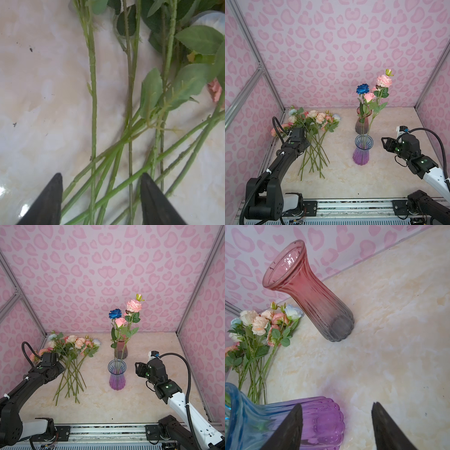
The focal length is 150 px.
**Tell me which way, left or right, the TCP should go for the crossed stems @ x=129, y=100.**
right

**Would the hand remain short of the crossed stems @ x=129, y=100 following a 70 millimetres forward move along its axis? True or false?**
true

